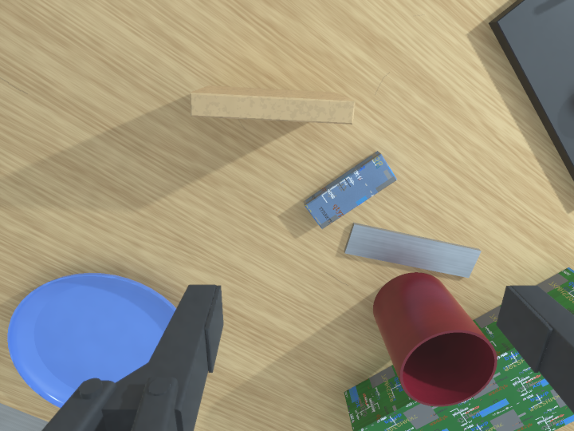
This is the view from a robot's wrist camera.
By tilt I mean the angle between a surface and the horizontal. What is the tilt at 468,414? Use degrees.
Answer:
0
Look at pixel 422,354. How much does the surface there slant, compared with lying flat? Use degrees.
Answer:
90
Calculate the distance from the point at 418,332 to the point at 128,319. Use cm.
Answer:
22.4
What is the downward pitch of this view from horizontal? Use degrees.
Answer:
68
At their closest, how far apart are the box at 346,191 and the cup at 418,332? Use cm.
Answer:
7.6
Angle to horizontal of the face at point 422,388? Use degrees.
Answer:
90
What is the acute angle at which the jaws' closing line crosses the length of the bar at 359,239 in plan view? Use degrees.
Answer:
13
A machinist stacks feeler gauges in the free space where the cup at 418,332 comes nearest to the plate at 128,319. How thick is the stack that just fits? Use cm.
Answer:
15.0
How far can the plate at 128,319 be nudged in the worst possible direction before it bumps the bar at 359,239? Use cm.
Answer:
13.8
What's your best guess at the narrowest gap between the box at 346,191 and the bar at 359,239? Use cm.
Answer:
1.4
